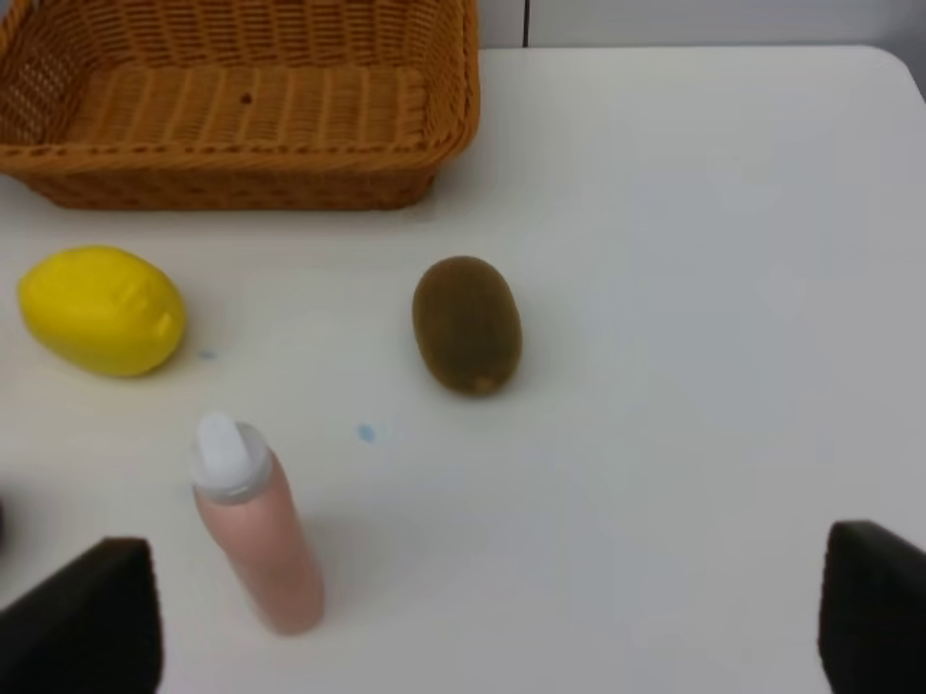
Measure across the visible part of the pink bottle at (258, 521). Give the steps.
Physical span ≈ 2.9 cm
Opposite edges: (214, 537), (295, 508)
Span in the image = √((295 - 214)² + (537 - 508)²) = 86 px
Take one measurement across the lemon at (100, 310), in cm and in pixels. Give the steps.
Physical span ≈ 5.8 cm
Opposite edges: (75, 361), (128, 254)
Span in the image = √((128 - 75)² + (361 - 254)²) = 119 px
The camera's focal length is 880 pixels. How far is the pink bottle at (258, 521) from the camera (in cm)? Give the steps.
Depth = focal length · physical span / span in the image = 880 · 2.9 / 86 = 29.7 cm
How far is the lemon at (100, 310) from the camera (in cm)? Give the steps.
Depth = focal length · physical span / span in the image = 880 · 5.8 / 119 = 42.9 cm
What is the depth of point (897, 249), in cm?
55.0
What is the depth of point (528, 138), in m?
0.600
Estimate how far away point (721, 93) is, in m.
0.637
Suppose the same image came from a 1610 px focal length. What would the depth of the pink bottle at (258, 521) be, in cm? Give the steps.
Depth = focal length · physical span / span in the image = 1610 · 2.9 / 86 = 54.3 cm
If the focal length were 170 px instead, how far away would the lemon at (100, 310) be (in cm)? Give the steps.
Depth = focal length · physical span / span in the image = 170 · 5.8 / 119 = 8.3 cm
